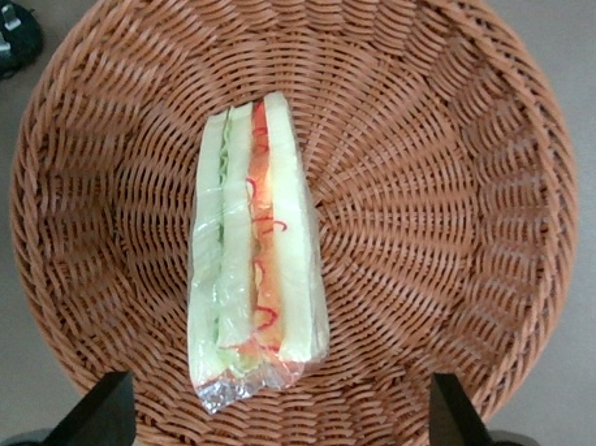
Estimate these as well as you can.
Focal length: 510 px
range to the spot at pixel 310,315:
20.2 cm
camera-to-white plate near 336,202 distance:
no white plate in view
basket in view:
true
